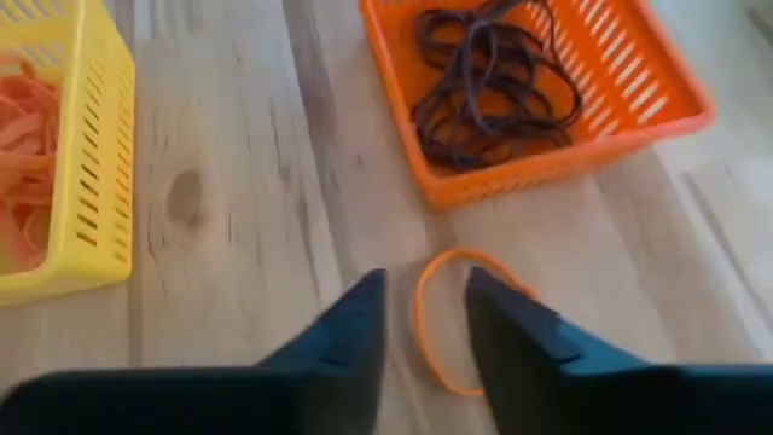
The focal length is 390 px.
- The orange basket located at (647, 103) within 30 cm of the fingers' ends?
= Yes
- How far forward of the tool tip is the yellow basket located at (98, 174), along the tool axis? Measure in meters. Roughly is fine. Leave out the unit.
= 0.06
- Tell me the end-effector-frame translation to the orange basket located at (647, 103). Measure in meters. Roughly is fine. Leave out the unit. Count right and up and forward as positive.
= 0.09, 0.04, 0.07
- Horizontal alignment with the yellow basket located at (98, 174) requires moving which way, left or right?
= left
